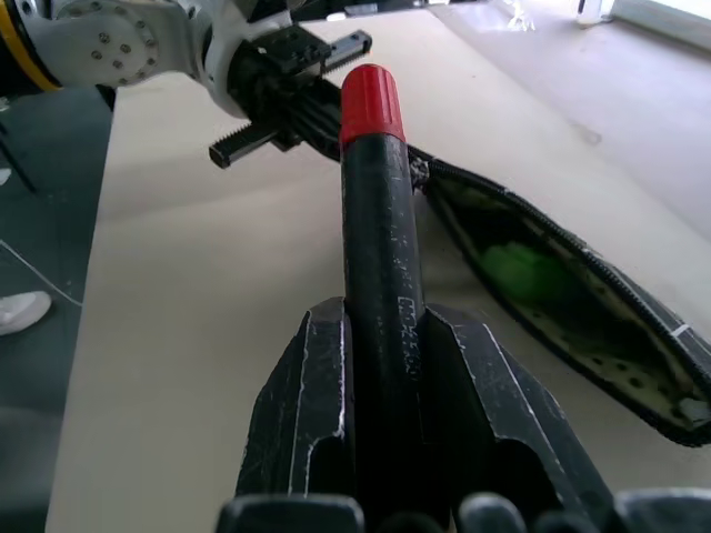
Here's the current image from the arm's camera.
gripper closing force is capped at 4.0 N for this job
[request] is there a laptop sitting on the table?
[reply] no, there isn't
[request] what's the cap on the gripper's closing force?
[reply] 4.0 N
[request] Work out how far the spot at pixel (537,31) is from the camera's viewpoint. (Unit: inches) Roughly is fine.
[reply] 20in
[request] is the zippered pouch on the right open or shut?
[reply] the pouch is unzipped and hanging open.
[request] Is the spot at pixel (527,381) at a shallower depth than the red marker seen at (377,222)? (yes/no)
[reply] yes
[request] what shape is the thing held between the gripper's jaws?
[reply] a long, thin cylinder
